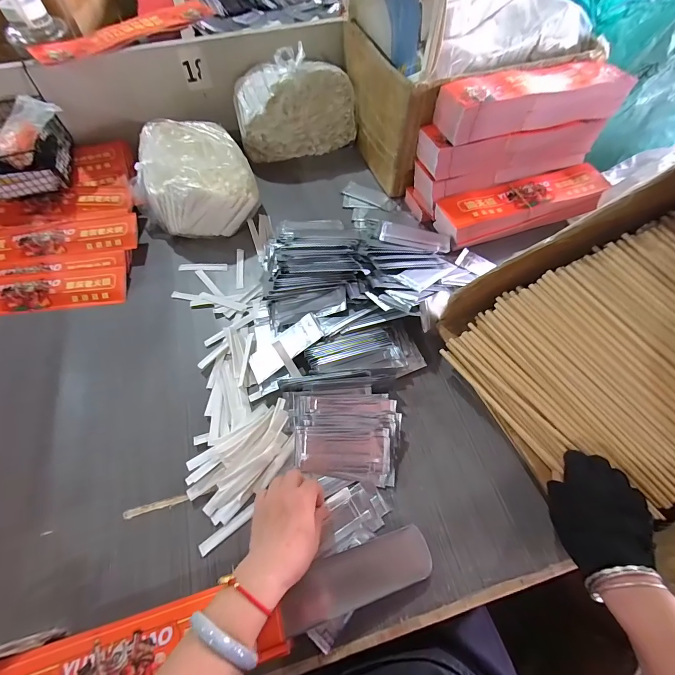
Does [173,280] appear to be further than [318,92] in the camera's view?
No

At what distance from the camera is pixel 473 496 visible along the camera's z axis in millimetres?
442

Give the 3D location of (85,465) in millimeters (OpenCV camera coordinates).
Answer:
(-341, 173, 455)

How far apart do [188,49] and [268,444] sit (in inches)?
29.49

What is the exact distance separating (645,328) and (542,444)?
0.192 metres

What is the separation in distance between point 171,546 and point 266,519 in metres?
0.159

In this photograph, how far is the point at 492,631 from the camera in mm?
423

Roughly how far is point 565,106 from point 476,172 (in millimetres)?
162

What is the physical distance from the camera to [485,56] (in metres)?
0.575

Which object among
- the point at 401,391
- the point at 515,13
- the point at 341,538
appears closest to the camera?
the point at 341,538

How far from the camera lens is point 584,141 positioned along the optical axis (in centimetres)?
64.2

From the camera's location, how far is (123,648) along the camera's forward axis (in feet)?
1.111

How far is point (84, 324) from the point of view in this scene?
0.568 metres

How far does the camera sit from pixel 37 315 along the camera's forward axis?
57.4 cm

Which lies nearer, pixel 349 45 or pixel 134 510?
pixel 134 510

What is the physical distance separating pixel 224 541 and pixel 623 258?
63.0 centimetres

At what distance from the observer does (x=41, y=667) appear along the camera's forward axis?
0.336 meters

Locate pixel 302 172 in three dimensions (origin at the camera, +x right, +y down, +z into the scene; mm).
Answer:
(-80, -376, 768)

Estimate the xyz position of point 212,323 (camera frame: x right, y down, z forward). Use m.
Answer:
(-0.212, -0.024, 0.571)

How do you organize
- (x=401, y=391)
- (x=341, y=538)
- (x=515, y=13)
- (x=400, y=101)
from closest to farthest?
(x=341, y=538) → (x=401, y=391) → (x=400, y=101) → (x=515, y=13)

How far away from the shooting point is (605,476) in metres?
0.367

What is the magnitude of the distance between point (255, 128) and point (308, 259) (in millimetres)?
386

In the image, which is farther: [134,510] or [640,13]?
[640,13]
